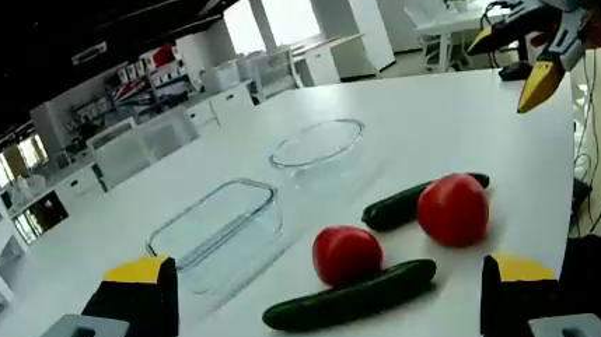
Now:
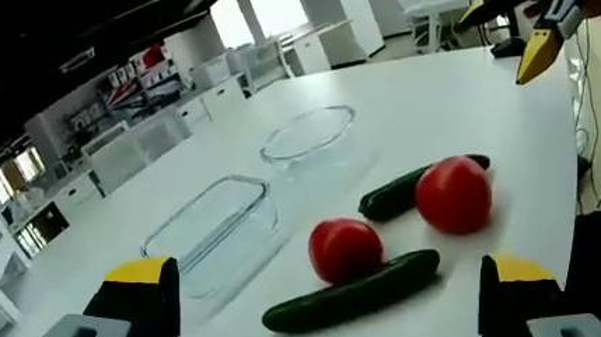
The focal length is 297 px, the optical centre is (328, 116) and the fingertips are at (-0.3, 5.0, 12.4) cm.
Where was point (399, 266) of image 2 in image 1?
[398, 273]
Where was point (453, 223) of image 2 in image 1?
[451, 236]
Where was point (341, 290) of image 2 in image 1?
[340, 292]
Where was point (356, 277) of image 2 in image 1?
[357, 281]
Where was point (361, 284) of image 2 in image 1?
[362, 287]
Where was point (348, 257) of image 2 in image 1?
[349, 263]
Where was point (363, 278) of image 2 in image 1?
[363, 282]
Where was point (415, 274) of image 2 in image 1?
[412, 282]
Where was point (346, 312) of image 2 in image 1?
[347, 314]
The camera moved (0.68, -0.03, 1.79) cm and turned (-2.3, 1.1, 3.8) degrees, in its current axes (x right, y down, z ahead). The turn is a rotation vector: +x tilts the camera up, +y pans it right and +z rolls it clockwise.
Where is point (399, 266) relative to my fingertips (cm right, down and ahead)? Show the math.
Match in image 1: (398, 273)
Lens distortion: too large to triangulate
Depth: about 22.0 cm
Right of the camera: about 6.0 cm
Down from the camera: about 12.5 cm
From the fingertips = (right, down, depth) - fingertips = (6.0, 12.5, 22.0) - (-0.3, 5.0, 12.4) = (6.3, 7.5, 9.6) cm
Between the fingers? no
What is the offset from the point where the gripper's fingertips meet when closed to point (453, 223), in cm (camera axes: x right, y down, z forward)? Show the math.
Match in image 1: (451, 236)
Lens distortion: too large to triangulate
Depth: about 24.3 cm
Right of the camera: about 11.5 cm
Down from the camera: about 9.8 cm
From the fingertips = (right, down, depth) - fingertips = (11.5, 9.8, 24.3) - (-0.3, 5.0, 12.4) = (11.8, 4.8, 11.9) cm
Between the fingers? no
